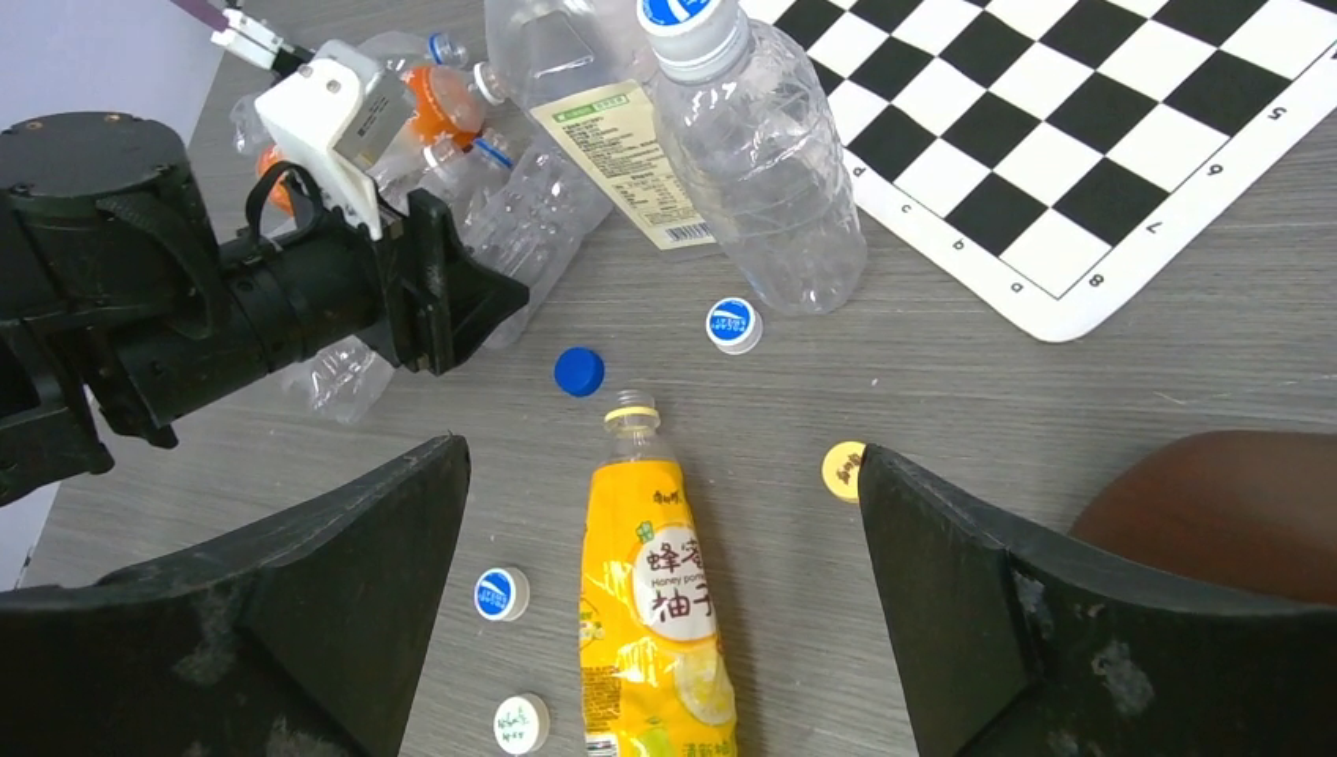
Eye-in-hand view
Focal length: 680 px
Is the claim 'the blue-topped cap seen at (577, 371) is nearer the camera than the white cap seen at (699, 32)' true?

no

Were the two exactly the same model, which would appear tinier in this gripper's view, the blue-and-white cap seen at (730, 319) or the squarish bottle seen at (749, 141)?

the blue-and-white cap

